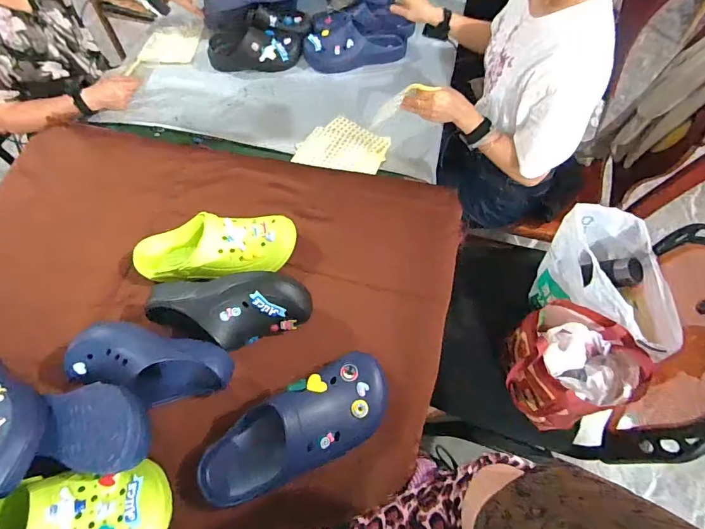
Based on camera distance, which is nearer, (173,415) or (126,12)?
(173,415)

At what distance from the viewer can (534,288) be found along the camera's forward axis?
106.0 cm

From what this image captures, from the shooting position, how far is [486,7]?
1482 millimetres

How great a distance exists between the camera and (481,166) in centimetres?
108.1

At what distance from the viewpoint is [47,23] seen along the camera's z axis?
43.05 inches

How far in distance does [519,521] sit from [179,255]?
2.306 feet

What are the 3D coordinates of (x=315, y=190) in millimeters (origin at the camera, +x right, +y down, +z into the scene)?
(-81, -162, 890)

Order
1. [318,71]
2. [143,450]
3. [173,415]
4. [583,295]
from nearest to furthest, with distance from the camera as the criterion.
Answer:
[143,450]
[173,415]
[583,295]
[318,71]

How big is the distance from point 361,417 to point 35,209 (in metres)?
0.778

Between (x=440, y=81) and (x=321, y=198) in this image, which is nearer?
(x=321, y=198)

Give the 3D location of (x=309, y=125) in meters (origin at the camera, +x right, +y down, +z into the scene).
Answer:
(-0.116, -0.371, 1.088)

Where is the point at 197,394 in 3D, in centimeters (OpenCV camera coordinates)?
(-25.0, 21.0, 65.7)

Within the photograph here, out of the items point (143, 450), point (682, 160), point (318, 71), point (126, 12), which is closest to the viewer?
point (143, 450)

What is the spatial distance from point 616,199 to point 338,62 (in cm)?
89.2

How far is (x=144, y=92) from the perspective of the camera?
1174 millimetres

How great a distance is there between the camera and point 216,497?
22.67 inches

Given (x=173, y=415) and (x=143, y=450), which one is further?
(x=173, y=415)

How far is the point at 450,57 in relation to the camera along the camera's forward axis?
1190 mm

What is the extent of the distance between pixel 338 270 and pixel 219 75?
0.806 m

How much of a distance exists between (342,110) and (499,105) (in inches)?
16.80

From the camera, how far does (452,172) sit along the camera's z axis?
1128mm

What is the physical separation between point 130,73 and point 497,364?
1.326m

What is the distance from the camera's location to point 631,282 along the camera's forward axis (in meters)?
0.888
